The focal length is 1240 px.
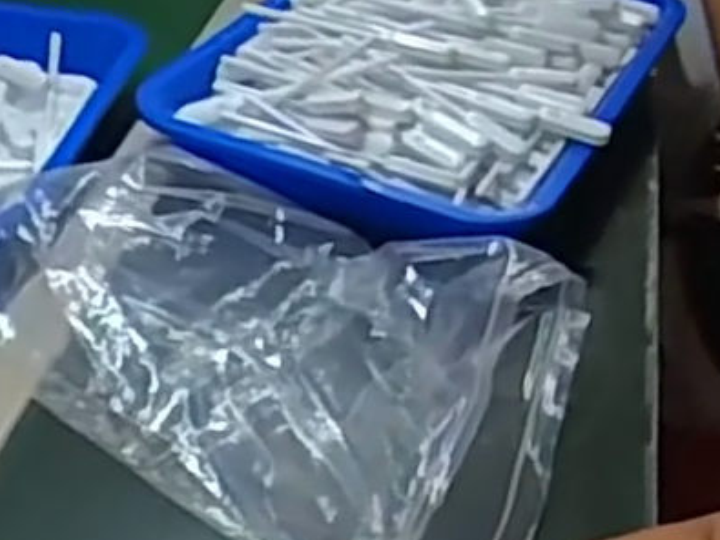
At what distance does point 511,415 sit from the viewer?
0.607 m

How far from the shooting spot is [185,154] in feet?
2.346

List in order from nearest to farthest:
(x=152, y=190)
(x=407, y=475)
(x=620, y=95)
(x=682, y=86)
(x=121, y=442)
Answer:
1. (x=407, y=475)
2. (x=121, y=442)
3. (x=152, y=190)
4. (x=620, y=95)
5. (x=682, y=86)

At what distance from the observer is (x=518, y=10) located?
838 millimetres

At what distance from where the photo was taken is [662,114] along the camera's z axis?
111.7 cm

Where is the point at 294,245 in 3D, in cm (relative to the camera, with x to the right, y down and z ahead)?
(-3.6, -1.3, 67.8)

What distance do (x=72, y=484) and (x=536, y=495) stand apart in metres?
0.207

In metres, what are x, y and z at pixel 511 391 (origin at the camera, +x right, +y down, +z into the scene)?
(0.075, 0.060, 0.615)

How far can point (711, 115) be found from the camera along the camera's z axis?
111.8cm

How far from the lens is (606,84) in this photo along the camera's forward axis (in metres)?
0.796

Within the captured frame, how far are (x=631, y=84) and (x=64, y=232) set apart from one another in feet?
1.264

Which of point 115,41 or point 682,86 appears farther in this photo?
point 682,86

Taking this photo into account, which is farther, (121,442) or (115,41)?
(115,41)

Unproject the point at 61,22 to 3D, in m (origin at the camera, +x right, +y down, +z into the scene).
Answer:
(-0.199, -0.164, 0.832)

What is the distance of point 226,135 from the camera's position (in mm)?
719

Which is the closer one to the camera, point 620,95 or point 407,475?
point 407,475

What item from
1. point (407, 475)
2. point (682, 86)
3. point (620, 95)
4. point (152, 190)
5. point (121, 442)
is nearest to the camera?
point (407, 475)

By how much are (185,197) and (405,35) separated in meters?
0.206

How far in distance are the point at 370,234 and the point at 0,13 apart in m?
0.321

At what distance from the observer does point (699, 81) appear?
1.111m

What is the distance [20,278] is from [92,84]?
0.859ft

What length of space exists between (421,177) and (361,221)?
0.042 m

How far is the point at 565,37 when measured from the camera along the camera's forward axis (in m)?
0.813
